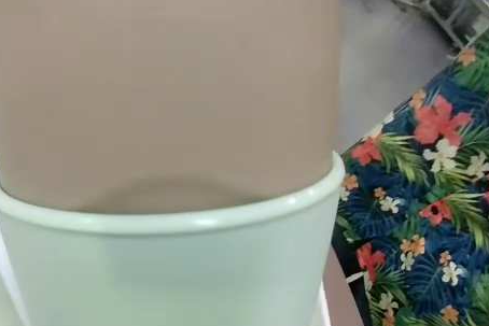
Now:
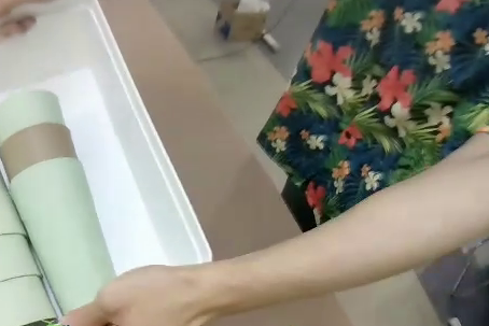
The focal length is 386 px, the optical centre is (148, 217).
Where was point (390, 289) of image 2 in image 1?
out of view
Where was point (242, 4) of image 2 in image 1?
hidden
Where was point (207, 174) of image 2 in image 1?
hidden
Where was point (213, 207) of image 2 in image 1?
hidden
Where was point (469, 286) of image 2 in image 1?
out of view
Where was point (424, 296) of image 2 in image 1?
out of view
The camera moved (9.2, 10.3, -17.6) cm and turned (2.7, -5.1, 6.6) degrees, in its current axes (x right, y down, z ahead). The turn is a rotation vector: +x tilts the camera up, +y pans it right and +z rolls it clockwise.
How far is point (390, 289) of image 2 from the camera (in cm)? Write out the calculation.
Same point in image 1: out of view, so can't triangulate
Depth ≈ 154.3 cm
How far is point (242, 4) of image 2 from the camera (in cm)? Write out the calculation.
Same point in image 1: hidden, so can't triangulate
Depth ≈ 214.6 cm
